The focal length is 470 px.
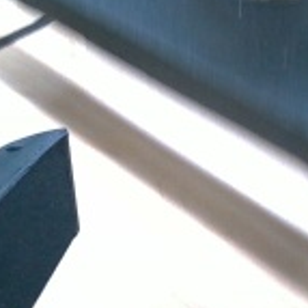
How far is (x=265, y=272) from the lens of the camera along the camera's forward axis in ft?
1.077

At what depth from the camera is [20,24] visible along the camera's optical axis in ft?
1.754

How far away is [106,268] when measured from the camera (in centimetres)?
33.7

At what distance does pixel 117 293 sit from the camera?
0.325m

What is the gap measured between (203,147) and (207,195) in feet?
0.169

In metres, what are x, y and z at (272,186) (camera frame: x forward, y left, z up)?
(0.380, -0.098, -0.027)

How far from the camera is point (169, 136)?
0.419 metres

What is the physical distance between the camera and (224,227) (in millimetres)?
355

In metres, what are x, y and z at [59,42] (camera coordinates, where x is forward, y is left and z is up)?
(0.515, 0.098, 0.120)

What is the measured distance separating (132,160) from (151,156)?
0.017m

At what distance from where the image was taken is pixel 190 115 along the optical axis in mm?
438

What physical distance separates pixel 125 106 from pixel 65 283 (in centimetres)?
17.5

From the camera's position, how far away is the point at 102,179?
38.9cm

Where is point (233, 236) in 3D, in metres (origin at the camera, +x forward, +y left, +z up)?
(0.349, -0.060, -0.061)

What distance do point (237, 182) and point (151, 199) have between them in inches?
2.81

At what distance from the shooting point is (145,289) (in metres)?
0.326

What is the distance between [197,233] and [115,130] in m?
0.127

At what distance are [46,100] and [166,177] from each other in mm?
146
